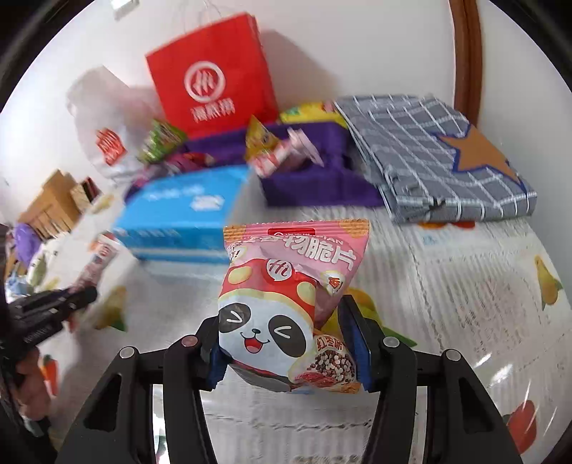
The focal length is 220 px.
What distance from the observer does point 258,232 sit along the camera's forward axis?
0.378 ft

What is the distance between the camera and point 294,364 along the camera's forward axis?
72 mm

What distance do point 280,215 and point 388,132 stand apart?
0.228 meters

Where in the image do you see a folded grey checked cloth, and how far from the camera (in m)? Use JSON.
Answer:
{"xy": [440, 157], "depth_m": 0.244}

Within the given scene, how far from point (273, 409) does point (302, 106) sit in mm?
475

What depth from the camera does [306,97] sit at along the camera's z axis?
42.2cm

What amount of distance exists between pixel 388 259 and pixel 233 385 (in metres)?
0.154

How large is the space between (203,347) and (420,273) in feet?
0.543

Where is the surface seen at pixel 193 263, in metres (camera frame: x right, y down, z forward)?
(-0.097, 0.021, 0.203)

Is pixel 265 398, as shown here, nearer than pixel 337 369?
No

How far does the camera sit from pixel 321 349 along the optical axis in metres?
0.077

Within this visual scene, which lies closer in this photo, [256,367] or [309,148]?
[256,367]

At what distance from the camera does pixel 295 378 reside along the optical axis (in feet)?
0.233

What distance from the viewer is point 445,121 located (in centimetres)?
28.2

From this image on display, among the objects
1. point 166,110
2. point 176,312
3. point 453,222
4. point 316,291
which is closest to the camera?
point 316,291

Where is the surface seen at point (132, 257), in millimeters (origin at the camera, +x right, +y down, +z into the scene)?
(-201, 19, 227)

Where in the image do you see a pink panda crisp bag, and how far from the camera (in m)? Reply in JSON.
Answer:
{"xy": [286, 289], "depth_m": 0.085}

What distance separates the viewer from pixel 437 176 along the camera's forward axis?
20.3 cm

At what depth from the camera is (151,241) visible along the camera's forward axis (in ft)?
0.601
